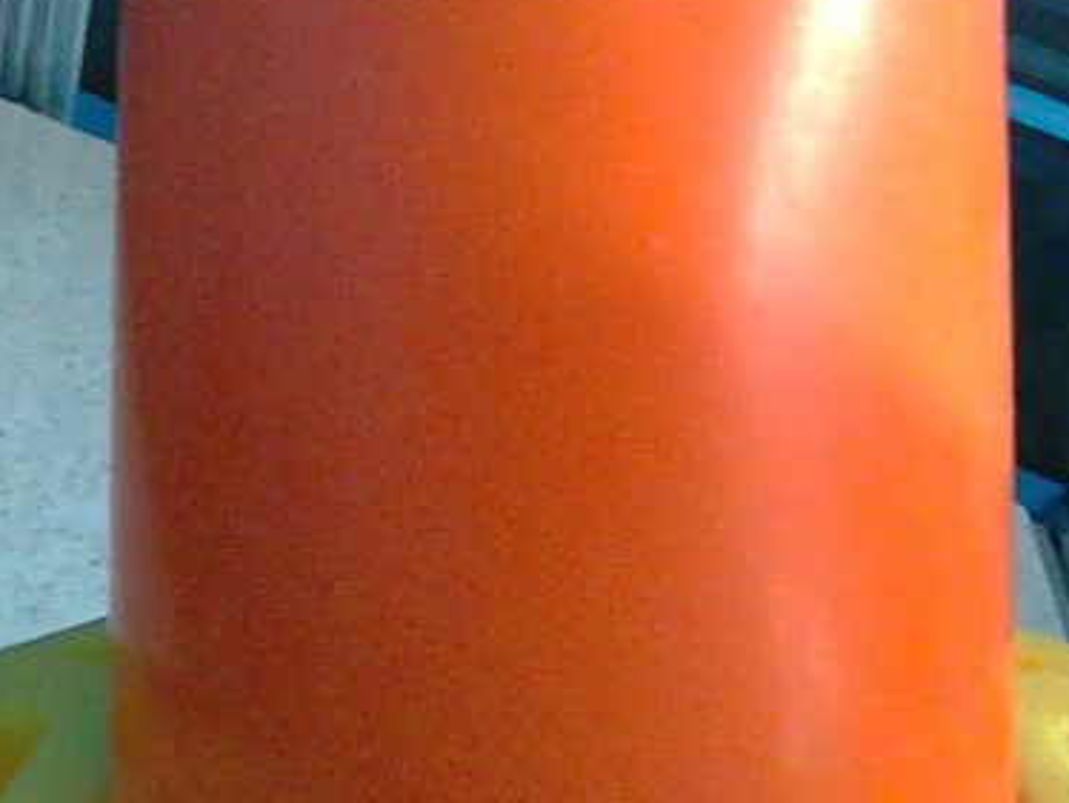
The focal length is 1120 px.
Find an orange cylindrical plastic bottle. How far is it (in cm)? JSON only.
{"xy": [561, 490], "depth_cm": 4.8}
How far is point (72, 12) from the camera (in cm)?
71.2
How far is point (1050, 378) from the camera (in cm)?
68.5
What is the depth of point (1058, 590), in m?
0.62
